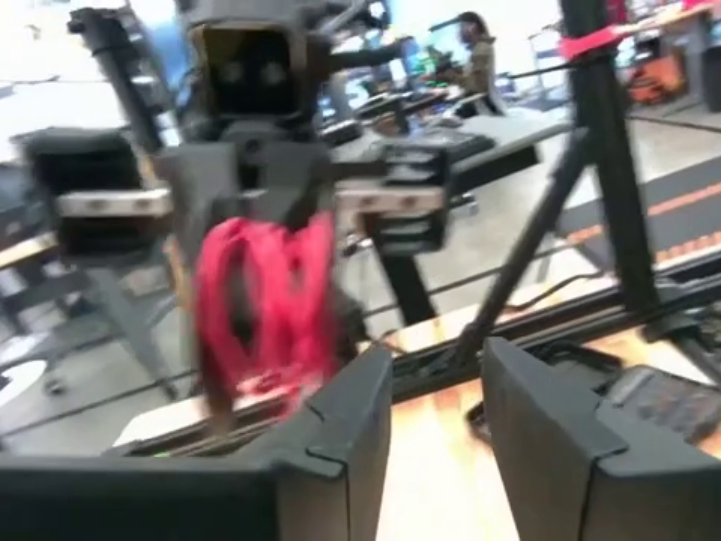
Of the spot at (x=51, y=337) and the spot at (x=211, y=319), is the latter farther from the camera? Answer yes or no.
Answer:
No.
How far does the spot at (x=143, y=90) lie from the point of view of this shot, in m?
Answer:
0.94 metres.
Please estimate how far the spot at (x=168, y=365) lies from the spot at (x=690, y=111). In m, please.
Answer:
4.38 metres.
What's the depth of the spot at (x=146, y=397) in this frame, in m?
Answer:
2.72 metres.
